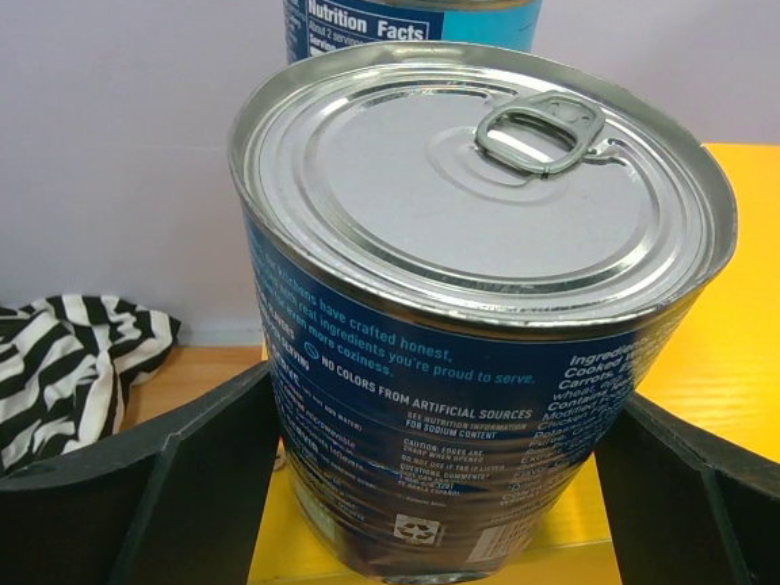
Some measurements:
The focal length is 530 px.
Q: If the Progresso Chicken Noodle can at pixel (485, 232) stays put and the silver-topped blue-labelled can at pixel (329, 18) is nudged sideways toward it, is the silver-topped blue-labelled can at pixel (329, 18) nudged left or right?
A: right
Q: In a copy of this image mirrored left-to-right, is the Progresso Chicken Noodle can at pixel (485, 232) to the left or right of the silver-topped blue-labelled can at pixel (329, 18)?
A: left
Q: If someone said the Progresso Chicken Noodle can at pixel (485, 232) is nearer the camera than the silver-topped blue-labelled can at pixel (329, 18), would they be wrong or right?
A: right
